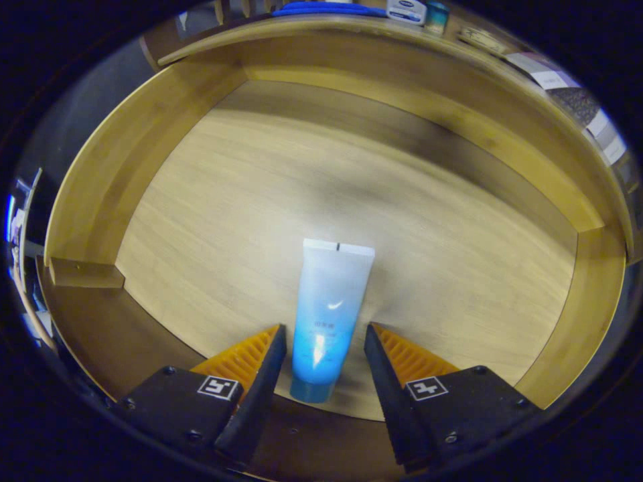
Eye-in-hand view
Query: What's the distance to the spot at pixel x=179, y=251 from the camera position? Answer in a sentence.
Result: The spot at pixel x=179, y=251 appears at a camera distance of 146 mm.
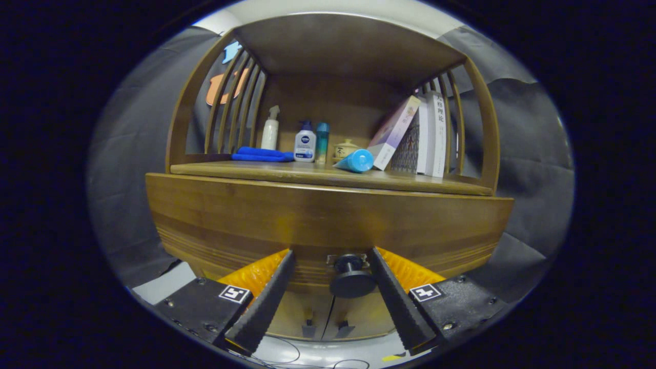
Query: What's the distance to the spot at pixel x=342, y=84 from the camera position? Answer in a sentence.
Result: The spot at pixel x=342, y=84 appears at a camera distance of 444 mm.
